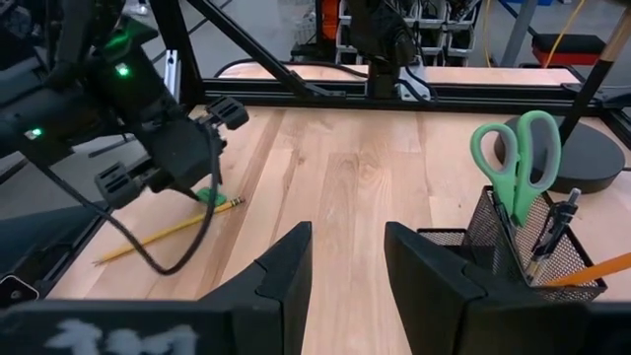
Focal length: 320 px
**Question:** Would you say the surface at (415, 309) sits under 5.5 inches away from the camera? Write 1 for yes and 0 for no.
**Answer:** 1

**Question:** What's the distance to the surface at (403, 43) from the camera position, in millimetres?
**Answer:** Around 482 millimetres.

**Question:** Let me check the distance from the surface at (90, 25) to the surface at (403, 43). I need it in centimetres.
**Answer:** approx 40.1 centimetres

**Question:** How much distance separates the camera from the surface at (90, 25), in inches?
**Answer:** It's 9.2 inches away.

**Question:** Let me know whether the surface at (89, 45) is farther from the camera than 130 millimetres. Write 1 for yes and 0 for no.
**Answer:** 1

